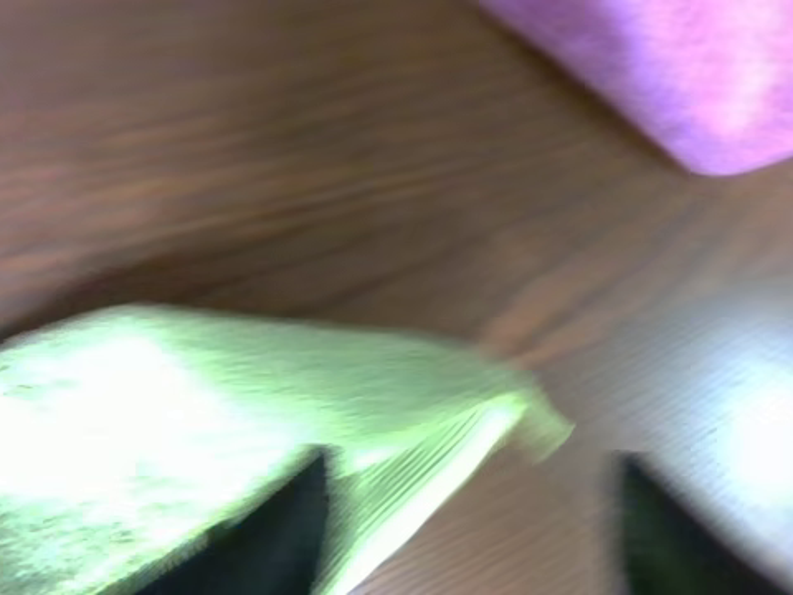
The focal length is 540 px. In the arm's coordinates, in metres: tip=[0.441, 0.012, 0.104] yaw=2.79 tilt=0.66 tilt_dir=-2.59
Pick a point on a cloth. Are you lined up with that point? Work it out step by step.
Cloth: pixel (734, 75)
Where the gripper would land if it went straight down: (345, 412)
Offset right in the image ≈ 0.169 m
Offset up in the image ≈ 0.149 m
Image right, in the arm's axes = (cos(yaw), sin(yaw)) = (cos(2.79), sin(2.79)) = (-0.939, 0.344)
Image up, in the arm's axes = (-sin(yaw), cos(yaw)) = (-0.344, -0.939)
Move = offset right × image right + offset up × image up = 0.169 × (-0.939, 0.344) + 0.149 × (-0.344, -0.939) = (-0.210, -0.082) m
New position = tip + move = (0.441, 0.012) + (-0.210, -0.082) = (0.231, -0.070) m
Distance to move = √((-0.210)² + (-0.082)²) = 0.225 m
Lined up (within 0.02 m)? 0.225 ≥ 0.02, so no
